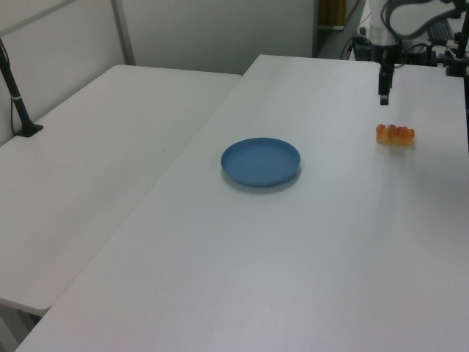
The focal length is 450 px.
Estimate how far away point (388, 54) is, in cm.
114.4
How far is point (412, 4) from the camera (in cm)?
95.0
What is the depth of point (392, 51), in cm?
113.8
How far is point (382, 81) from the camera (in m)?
1.162
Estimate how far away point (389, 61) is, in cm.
115.4
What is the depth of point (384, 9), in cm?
106.9
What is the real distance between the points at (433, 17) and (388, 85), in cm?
24.1
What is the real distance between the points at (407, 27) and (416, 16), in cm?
2.8
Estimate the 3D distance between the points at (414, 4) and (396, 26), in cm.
5.6
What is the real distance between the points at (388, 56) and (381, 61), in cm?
2.1
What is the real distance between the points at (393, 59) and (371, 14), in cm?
13.0
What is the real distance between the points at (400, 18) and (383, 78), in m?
0.207
